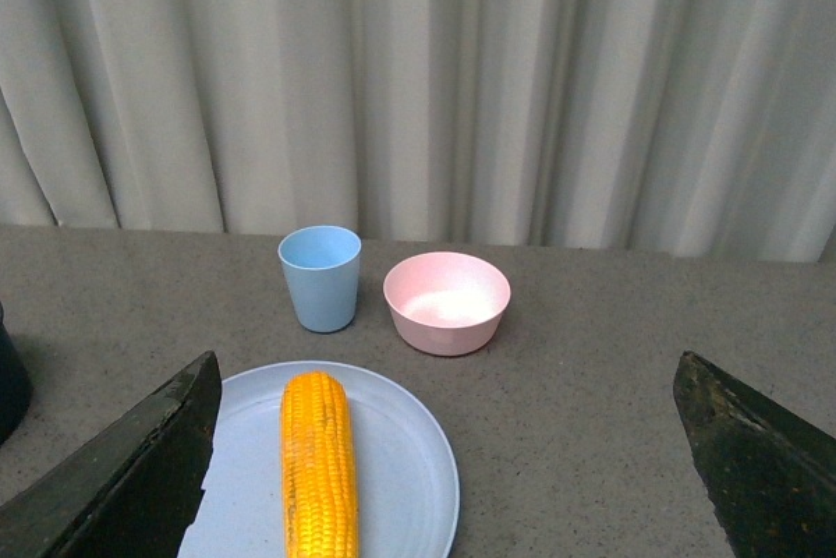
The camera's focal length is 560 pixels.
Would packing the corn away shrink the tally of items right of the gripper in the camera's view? No.
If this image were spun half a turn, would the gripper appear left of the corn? Yes.
